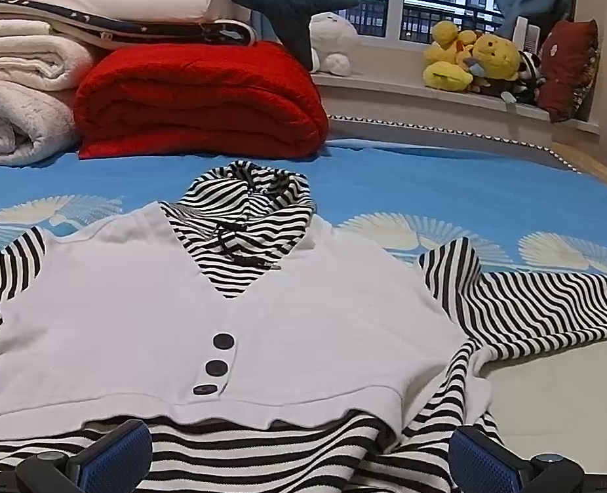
How much distance lies between point (x=444, y=304) and point (x=601, y=161), point to point (millimetres)? -> Roughly 1337 mm.
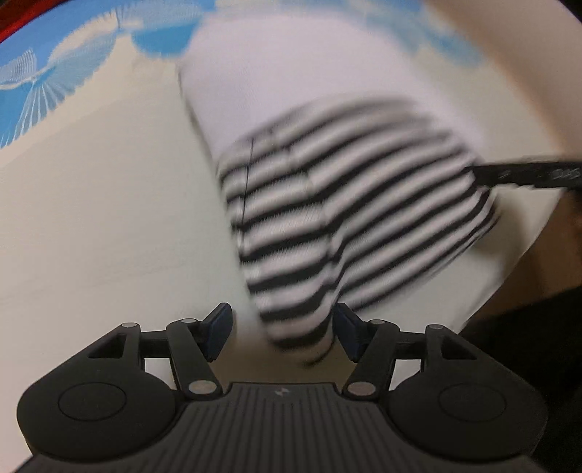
How much distance lies between point (x=74, y=178) and point (x=180, y=338), point to point (millimetres)? -> Roughly 182 mm.
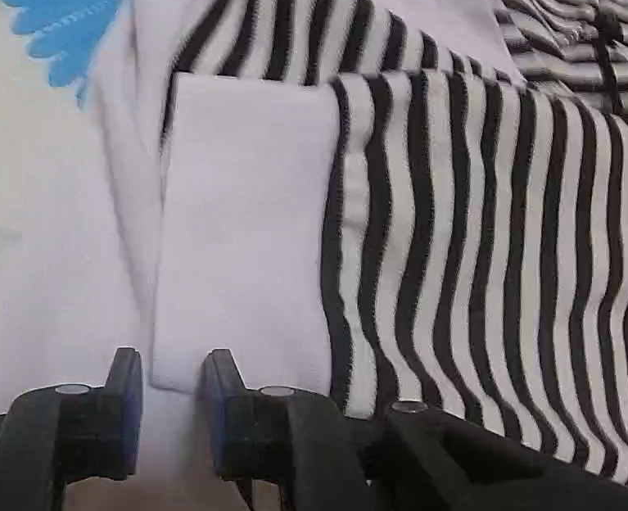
How much distance lies between point (x=566, y=188) and point (x=478, y=187), point to point (millimetres)? -> Roughly 45 mm.
